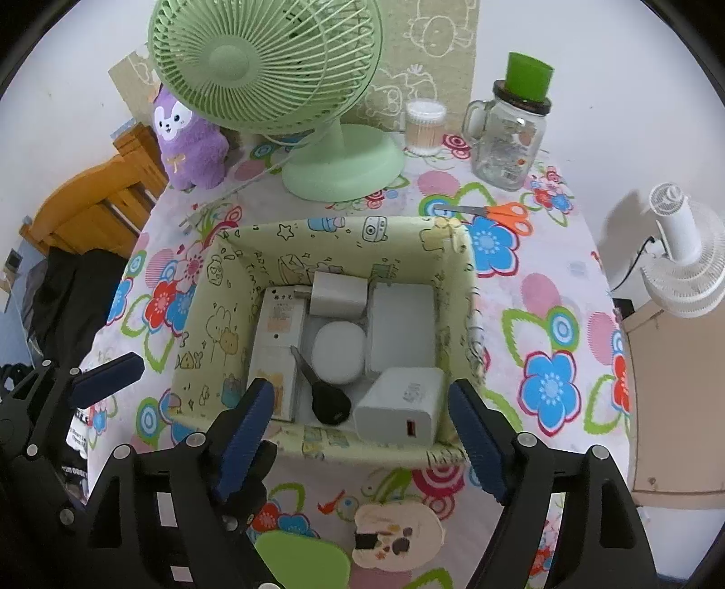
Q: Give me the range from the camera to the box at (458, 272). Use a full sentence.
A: Measured from the camera, the box at (458, 272) is 7.2 in away.
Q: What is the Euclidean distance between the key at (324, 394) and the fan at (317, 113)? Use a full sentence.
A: Going straight from the key at (324, 394) to the fan at (317, 113) covers 9.9 in.
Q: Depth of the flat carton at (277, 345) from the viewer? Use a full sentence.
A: The distance between the lens and the flat carton at (277, 345) is 9.3 in.
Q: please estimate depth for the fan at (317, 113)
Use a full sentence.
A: The z-distance from the camera to the fan at (317, 113) is 8.2 in.
